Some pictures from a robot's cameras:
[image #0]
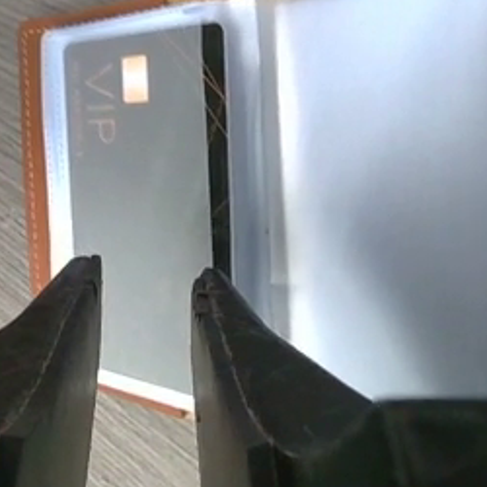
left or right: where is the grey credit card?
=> left
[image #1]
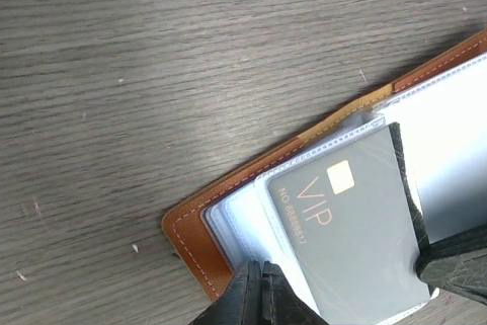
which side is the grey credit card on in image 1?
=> right
